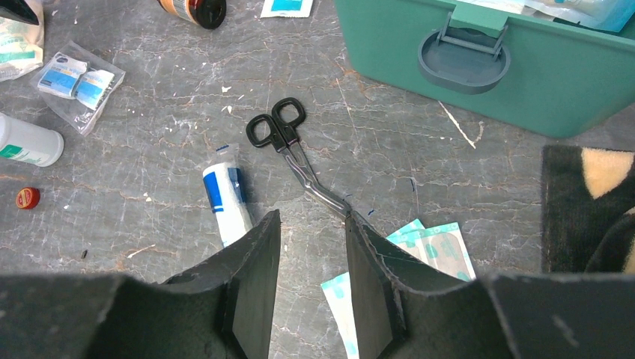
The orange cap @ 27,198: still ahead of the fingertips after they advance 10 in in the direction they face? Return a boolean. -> false
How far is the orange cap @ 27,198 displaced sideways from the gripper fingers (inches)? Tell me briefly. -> I'd say 13.1 in left.
